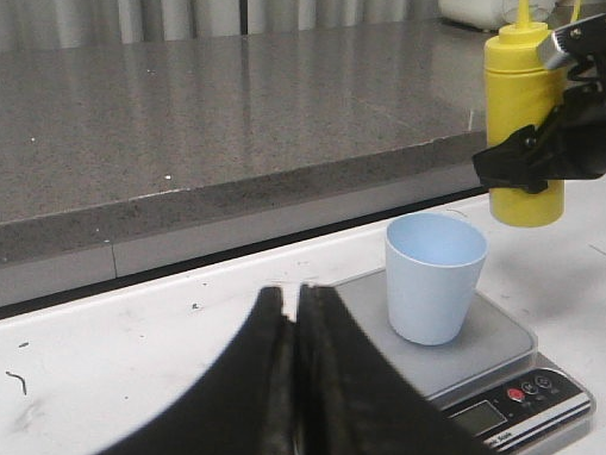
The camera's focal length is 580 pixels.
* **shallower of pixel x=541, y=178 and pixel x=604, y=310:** Pixel x=541, y=178
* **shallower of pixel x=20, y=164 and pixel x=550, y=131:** Pixel x=550, y=131
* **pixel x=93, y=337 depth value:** 52.0 centimetres
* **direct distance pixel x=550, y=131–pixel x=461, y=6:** 88.5 centimetres
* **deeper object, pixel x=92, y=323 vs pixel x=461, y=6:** Pixel x=461, y=6
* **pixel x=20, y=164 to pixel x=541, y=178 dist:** 49.8 centimetres
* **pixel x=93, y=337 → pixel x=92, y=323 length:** 2.0 centimetres
